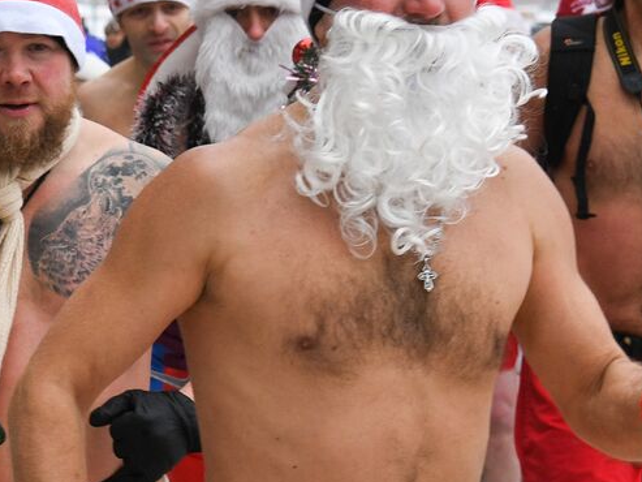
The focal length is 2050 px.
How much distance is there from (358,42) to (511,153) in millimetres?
324

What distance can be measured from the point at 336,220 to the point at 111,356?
0.39 meters

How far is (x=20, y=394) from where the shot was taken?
3.00 meters

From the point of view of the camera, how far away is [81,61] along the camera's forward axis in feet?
12.9

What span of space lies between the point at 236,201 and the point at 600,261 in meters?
1.80

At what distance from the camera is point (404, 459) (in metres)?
3.00

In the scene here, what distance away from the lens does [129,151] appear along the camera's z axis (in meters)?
3.93

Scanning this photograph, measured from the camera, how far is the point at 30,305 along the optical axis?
371 centimetres

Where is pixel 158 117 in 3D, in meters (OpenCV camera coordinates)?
(-0.45, -0.34, 5.61)

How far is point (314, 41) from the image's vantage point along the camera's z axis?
334 cm

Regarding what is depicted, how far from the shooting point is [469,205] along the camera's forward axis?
3.10 metres

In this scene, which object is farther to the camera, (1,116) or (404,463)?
(1,116)

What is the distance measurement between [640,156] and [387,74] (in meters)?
1.77

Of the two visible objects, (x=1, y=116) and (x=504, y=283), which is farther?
(x=1, y=116)

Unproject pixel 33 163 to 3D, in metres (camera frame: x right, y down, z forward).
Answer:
(-0.53, -0.14, 3.76)

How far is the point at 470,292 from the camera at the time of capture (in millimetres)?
3050

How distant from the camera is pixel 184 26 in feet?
22.5

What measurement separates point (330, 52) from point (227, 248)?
1.14 ft

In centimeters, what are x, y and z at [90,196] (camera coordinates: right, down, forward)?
(-43, -8, 379)

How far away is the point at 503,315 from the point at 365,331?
23 centimetres
